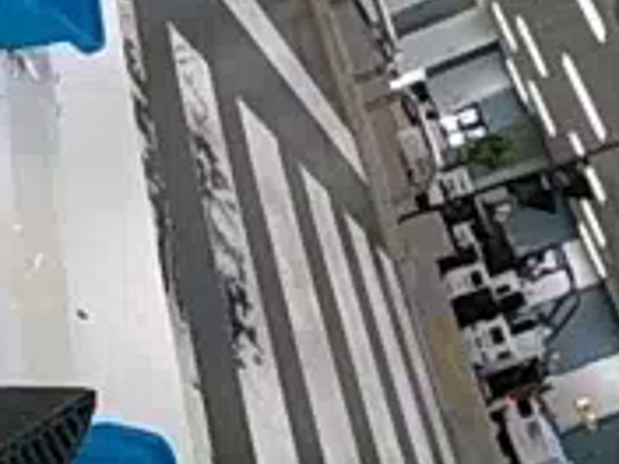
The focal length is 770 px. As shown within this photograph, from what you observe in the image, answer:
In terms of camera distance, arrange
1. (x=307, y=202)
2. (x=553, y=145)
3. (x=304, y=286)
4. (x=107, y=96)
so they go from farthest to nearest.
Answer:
(x=553, y=145) → (x=307, y=202) → (x=304, y=286) → (x=107, y=96)

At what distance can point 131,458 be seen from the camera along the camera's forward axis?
48.4cm

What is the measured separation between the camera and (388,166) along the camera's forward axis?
7.646 meters

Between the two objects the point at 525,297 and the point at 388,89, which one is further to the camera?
the point at 525,297

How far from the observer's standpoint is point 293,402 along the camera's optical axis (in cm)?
325.8

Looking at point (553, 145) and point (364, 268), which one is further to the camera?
point (553, 145)

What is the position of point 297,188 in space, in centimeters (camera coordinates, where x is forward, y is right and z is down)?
(460.3, -6.6, -26.9)

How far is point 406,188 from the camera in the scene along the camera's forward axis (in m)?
7.674

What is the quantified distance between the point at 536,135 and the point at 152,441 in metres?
7.394

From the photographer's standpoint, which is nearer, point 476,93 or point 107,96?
point 107,96

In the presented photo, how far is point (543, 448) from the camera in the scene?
8905 mm

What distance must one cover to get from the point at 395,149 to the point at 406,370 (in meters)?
2.616

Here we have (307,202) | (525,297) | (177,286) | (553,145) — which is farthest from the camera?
(525,297)

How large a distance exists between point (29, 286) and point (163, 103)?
2.614 metres

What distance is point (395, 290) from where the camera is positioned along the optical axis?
6736 millimetres

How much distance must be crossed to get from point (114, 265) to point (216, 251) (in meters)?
2.396

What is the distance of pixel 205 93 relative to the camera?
3.642m

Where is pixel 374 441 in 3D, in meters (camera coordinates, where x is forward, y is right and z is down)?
(4.228, 0.362, 1.131)

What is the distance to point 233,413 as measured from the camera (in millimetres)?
2688

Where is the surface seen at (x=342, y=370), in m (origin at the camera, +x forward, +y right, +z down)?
(4.116, 0.185, 0.731)

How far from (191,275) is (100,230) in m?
2.108

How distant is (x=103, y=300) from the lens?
63.9cm

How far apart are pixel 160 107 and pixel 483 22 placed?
5185 mm
